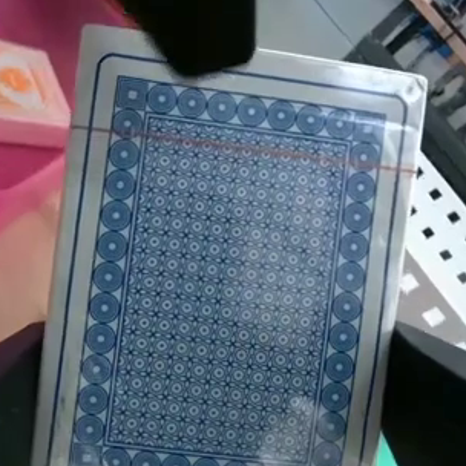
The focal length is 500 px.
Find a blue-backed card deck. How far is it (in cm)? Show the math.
Position in the image: (242, 166)
Edge pixels: (56, 266), (393, 312)
Size in the image = √((393 − 56)² + (312 − 266)²) = 340 px
Actual size ≈ 6.2 cm
Depth = focal length × actual size / size in the image = 500 × 6.2 / 340 = 9.1 cm
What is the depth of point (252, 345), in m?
0.090
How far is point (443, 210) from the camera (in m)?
0.355
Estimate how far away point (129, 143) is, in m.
0.090
